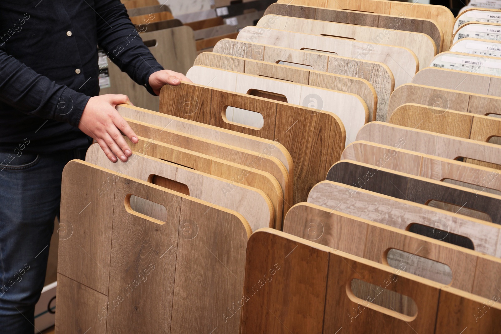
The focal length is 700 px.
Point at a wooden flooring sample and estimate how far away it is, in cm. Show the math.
Position in the image: (272, 129)
Edge pixels: (162, 87), (340, 155)
Apparent span = √((340 − 162)² + (155 − 87)²) = 191 px
Actual span ≈ 35.3 cm
Depth = focal length × actual span / apparent span = 700 × 35.3 / 191 = 129.4 cm
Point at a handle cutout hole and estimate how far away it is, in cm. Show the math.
Position in the image: (383, 298)
Edge pixels: (347, 285), (417, 311)
Apparent span = √((417 − 347)² + (311 − 285)²) = 75 px
Actual span ≈ 11.2 cm
Depth = focal length × actual span / apparent span = 700 × 11.2 / 75 = 104.5 cm
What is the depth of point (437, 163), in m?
1.111
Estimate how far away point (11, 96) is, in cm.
136.4
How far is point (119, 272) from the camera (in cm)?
123.7
